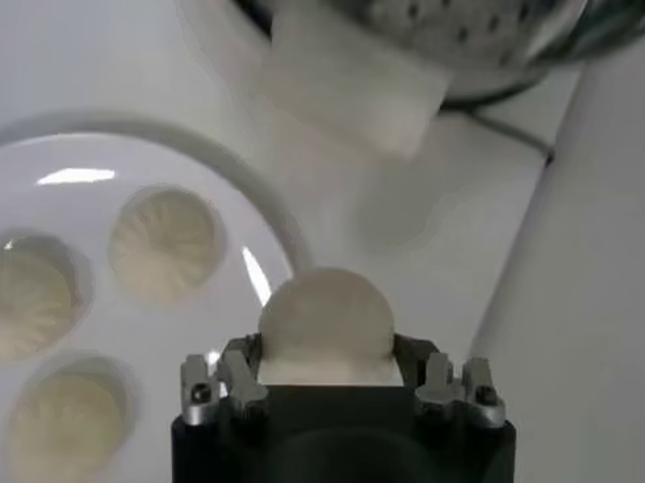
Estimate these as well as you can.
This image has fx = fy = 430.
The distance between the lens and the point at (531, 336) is 489 millimetres.
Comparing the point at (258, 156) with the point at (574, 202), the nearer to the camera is the point at (258, 156).
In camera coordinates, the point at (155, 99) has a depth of 360 millimetres.
